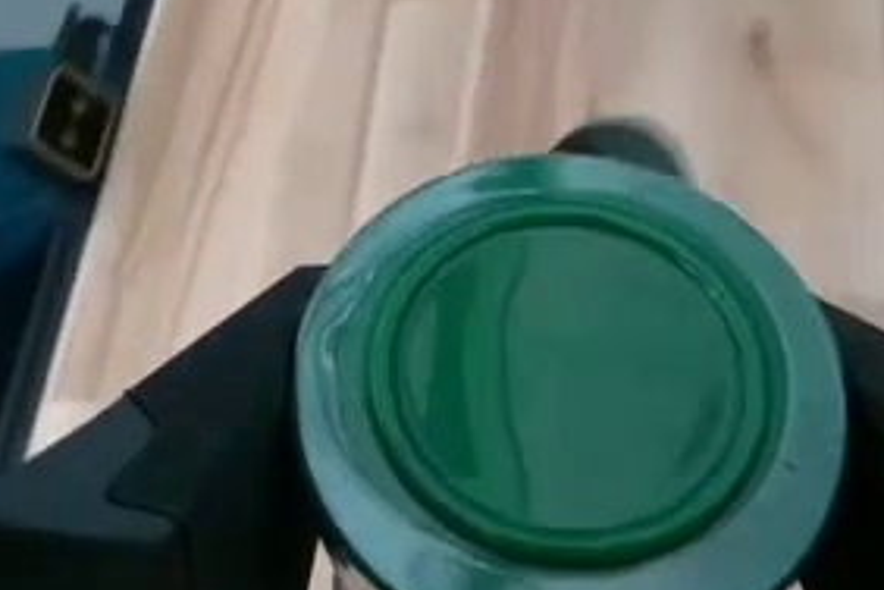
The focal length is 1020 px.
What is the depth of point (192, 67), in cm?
52.1
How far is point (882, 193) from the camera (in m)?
0.382
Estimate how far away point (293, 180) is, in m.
0.470
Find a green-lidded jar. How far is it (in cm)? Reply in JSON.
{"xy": [568, 390], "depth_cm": 7.9}
